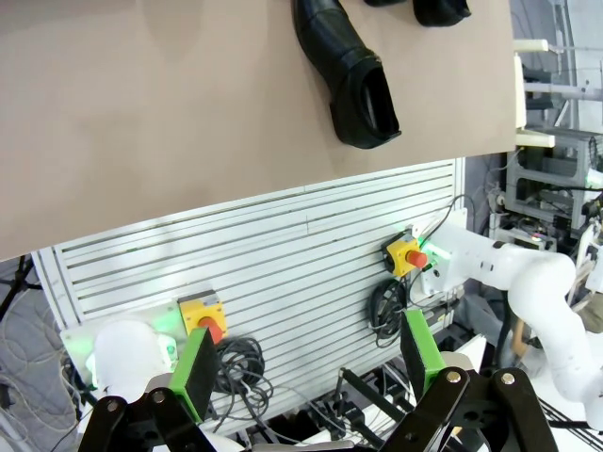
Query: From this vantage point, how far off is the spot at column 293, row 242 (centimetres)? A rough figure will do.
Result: Approx. 70 cm.
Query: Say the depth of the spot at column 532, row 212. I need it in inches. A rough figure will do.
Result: Approx. 84 in.
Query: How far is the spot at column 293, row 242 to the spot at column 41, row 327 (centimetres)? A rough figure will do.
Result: Approx. 120 cm.
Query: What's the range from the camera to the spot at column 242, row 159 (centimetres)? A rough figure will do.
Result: Approx. 46 cm.
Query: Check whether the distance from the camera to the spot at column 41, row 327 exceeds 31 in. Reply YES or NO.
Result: YES.
